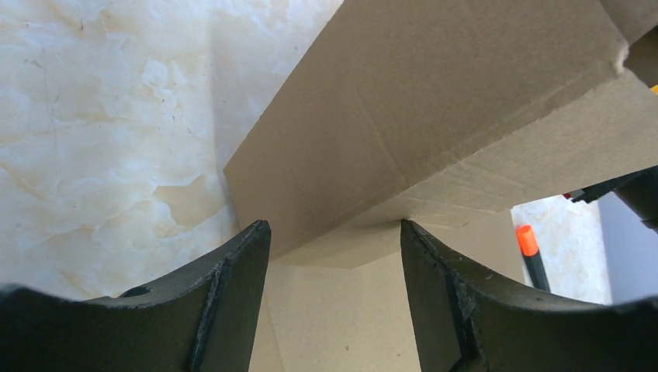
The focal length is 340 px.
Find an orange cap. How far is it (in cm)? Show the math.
Pixel: (526, 238)
Edges: (522, 225), (532, 255)
Span in pixels = sqrt((532 - 522)^2 + (255 - 225)^2) = 32 px
Physical span ≈ 4.0 cm
Distance from the camera = focal length * physical span / span in pixels = 340 * 4.0 / 32 = 42.5 cm
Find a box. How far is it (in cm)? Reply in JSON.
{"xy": [460, 108], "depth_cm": 9.0}
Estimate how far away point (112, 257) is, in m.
0.173
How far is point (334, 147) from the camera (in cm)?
13.1
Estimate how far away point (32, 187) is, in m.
0.158
